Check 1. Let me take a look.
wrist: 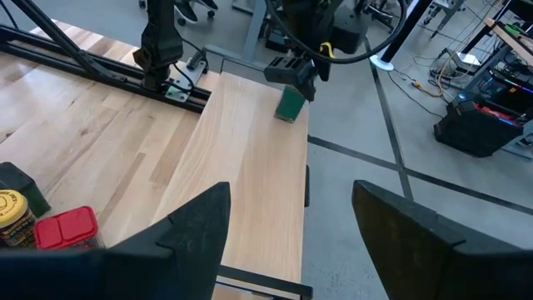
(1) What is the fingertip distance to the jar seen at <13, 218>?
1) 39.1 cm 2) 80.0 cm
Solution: 1)
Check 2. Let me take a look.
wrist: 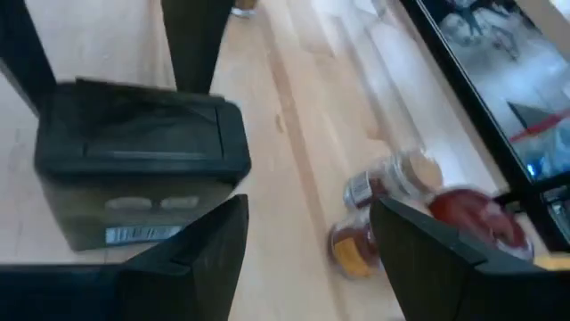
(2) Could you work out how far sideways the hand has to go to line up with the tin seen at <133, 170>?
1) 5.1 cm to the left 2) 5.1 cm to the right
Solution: 1)
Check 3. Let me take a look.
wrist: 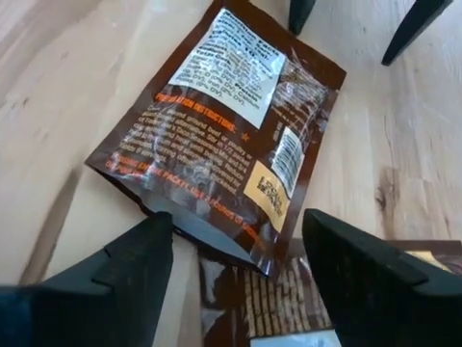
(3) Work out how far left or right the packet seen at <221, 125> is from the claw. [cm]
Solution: 0.7 cm to the left
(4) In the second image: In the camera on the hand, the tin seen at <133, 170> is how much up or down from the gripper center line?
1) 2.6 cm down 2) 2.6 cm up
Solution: 2)
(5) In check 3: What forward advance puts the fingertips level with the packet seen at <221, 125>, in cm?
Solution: 1.1 cm
